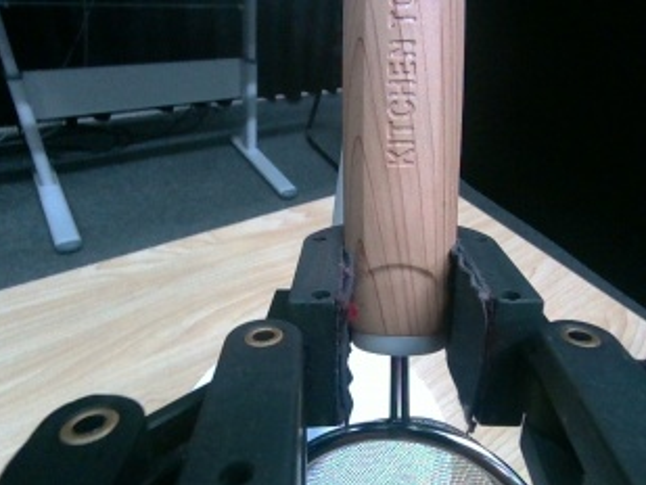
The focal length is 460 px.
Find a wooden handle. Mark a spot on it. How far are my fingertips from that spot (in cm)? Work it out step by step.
Where the fingertips would meet: pixel (392, 281), depth ≈ 11.4 cm
Wooden handle: pixel (404, 34), depth ≈ 8.5 cm
Ahead = object depth - fingertip depth = 8.5 - 11.4 = -2.9 cm
Right of the fingertips ≈ 0.0 cm
Down from the fingertips ≈ -4.8 cm
Total distance = √(ahead² + right² + down²) = √((-2.9)² + 0.0² + (-4.8)²) = 5.6 cm
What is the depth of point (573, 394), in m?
0.060
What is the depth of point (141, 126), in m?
1.984
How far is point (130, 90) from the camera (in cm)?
151.4
